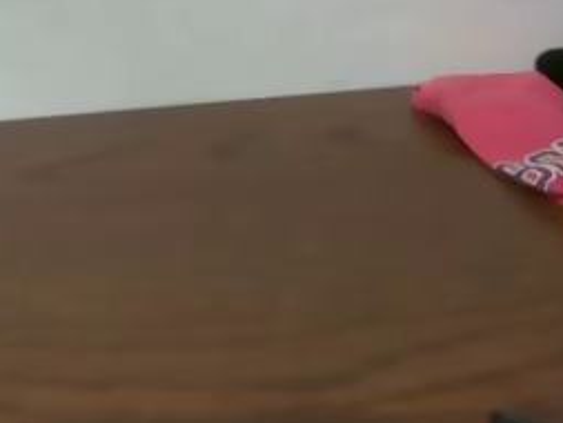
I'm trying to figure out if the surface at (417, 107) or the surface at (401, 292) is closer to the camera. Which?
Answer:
the surface at (401, 292)
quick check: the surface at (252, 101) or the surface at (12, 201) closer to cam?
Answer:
the surface at (12, 201)
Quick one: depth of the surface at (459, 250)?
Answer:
roughly 17.0 inches
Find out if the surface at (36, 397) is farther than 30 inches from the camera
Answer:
no
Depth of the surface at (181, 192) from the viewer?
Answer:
roughly 19.4 inches
